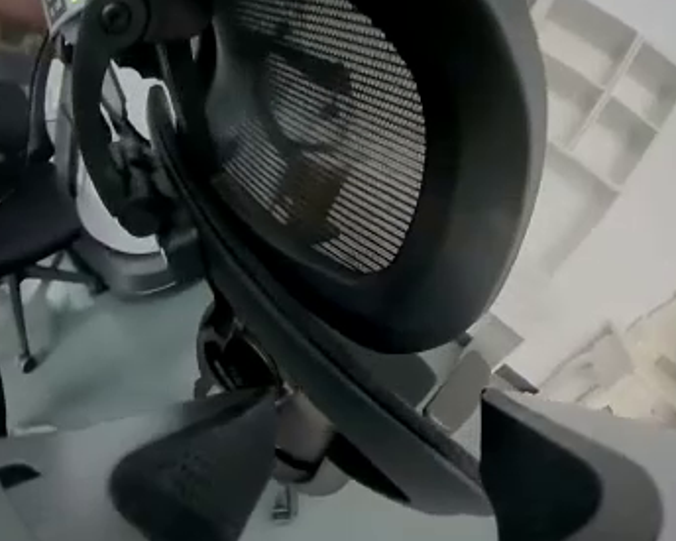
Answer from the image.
The estimated depth of the spot at (128,288) from the camera is 40 inches.
Of the pair the spot at (511,368) and the spot at (564,166), the one farther out is the spot at (511,368).
The image puts the spot at (555,209) at a depth of 45 inches.
distance from the spot at (128,288) to the spot at (285,512) is roughly 37 inches
